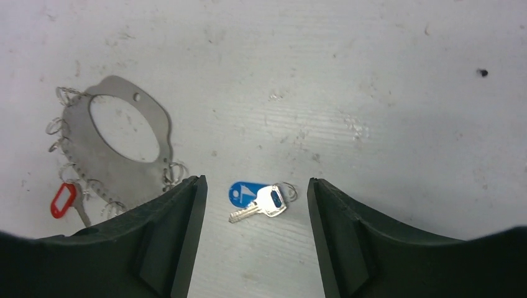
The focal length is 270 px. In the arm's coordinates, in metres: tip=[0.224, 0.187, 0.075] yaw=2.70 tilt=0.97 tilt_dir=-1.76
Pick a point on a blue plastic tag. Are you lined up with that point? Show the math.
Blue plastic tag: pixel (244, 189)
Going straight down, the gripper lands at: (289, 175)
Offset right in the picture ~ -0.040 m
Offset up in the picture ~ -0.012 m
Picture right, in the arm's axes = (cos(yaw), sin(yaw)) = (cos(2.70), sin(2.70)) = (-0.904, 0.427)
Picture up, in the arm's axes = (-sin(yaw), cos(yaw)) = (-0.427, -0.904)
Move = offset right * picture right + offset up * picture up = -0.040 * (-0.904, 0.427) + (-0.012) * (-0.427, -0.904) = (0.041, -0.006) m
Target = tip + move = (0.224, 0.187) + (0.041, -0.006) = (0.265, 0.181) m
Distance to move = sqrt(0.041**2 + (-0.006)**2) = 0.041 m
Lined up (within 0.02 m)? 0.041 >= 0.02, so no
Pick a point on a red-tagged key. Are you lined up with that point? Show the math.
Red-tagged key: pixel (66, 194)
Going straight down, the gripper lands at: (289, 175)
Offset right in the picture ~ -0.254 m
Offset up in the picture ~ -0.024 m
Picture right, in the arm's axes = (cos(yaw), sin(yaw)) = (cos(2.70), sin(2.70)) = (-0.904, 0.427)
Picture up, in the arm's axes = (-sin(yaw), cos(yaw)) = (-0.427, -0.904)
Move = offset right * picture right + offset up * picture up = -0.254 * (-0.904, 0.427) + (-0.024) * (-0.427, -0.904) = (0.240, -0.087) m
Target = tip + move = (0.224, 0.187) + (0.240, -0.087) = (0.464, 0.100) m
Distance to move = sqrt(0.240**2 + (-0.087)**2) = 0.255 m
Lined up (within 0.02 m)? 0.255 >= 0.02, so no
